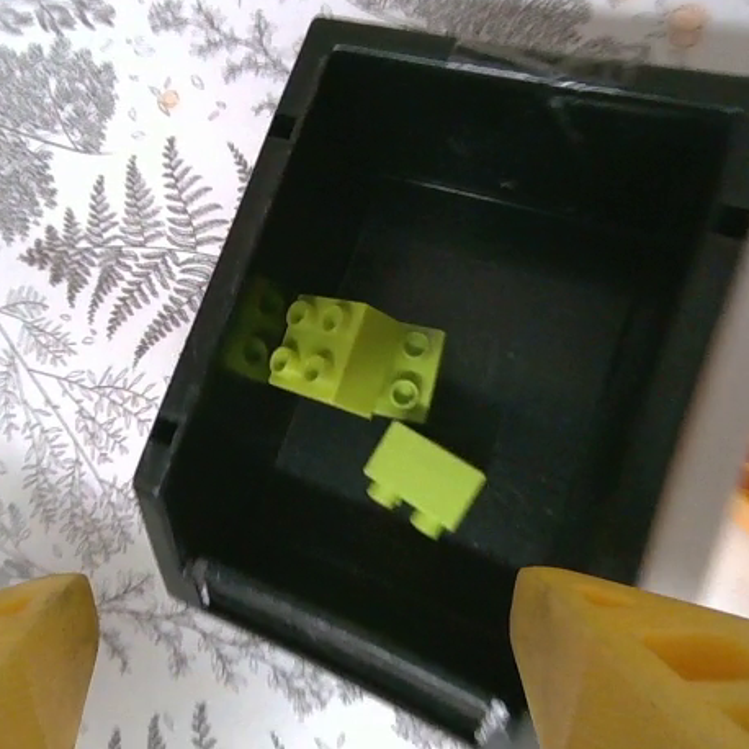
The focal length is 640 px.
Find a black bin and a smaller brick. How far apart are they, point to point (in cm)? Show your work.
Black bin: at (198, 457), depth ≈ 18.1 cm
Smaller brick: at (426, 476), depth ≈ 19.1 cm
Gap across the image ≈ 6.7 cm
Depth gap = 19.1 − 18.1 = 1.0 cm
Distance = √(gap across the image² + depth gap²) = √(6.7² + 1.0²) = 6.8 cm
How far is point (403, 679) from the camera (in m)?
0.177
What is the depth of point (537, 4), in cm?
24.3
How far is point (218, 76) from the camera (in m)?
0.280
